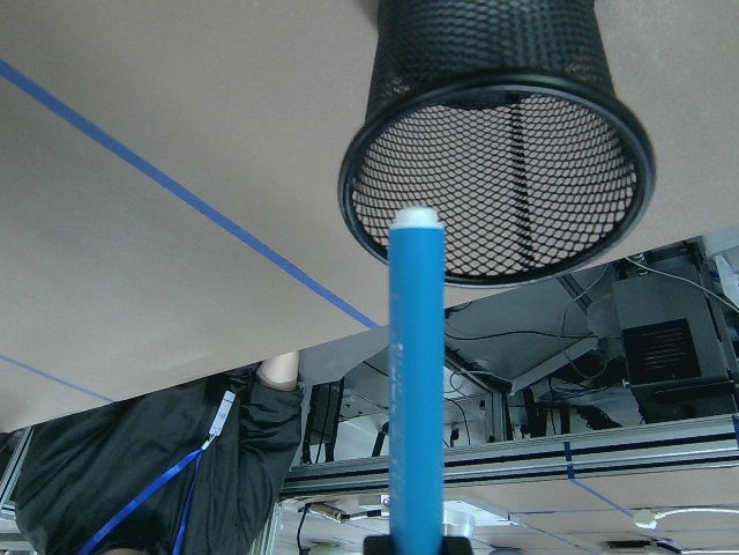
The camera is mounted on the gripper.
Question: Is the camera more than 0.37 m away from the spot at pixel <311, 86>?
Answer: No

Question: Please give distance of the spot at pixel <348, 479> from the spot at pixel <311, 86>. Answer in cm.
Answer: Roughly 106.8 cm

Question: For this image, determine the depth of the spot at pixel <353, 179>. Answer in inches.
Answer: Roughly 6.2 in

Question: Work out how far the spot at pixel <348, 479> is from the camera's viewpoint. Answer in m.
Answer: Roughly 1.171 m

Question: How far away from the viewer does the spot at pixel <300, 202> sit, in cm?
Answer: Roughly 31.8 cm

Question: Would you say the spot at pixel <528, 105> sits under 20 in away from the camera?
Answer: Yes

